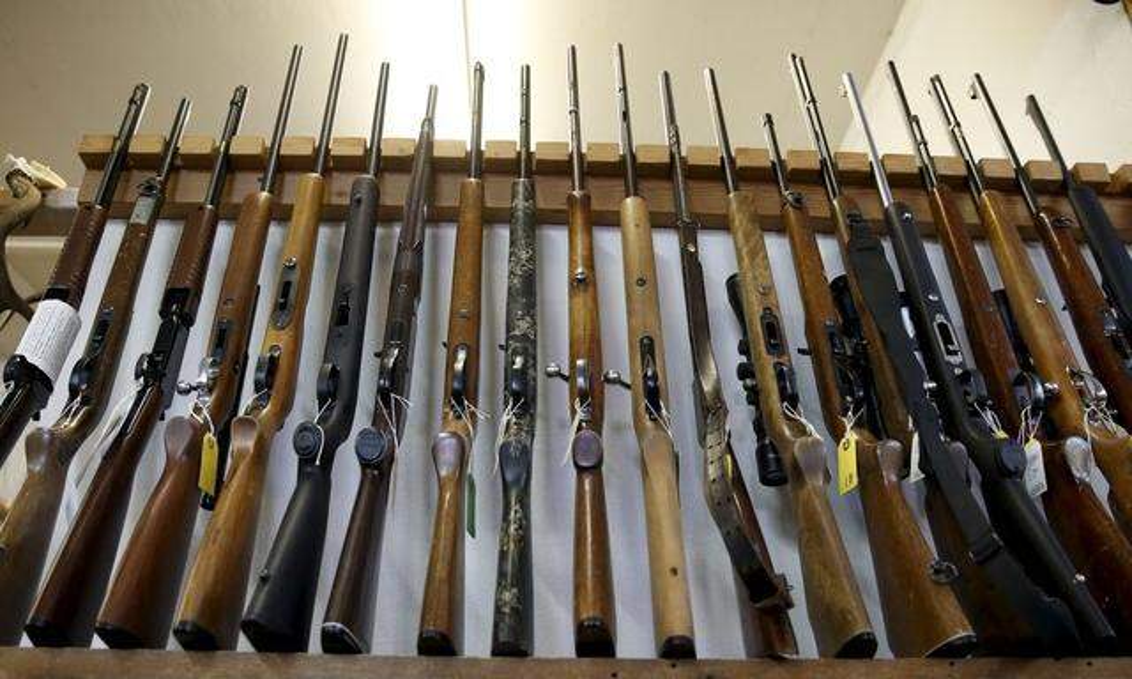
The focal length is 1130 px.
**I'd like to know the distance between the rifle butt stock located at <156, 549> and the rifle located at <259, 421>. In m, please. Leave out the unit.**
0.29

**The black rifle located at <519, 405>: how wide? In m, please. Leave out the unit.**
0.04

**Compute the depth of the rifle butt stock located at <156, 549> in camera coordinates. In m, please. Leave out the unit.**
1.67

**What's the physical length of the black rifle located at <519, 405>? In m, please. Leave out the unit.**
0.99

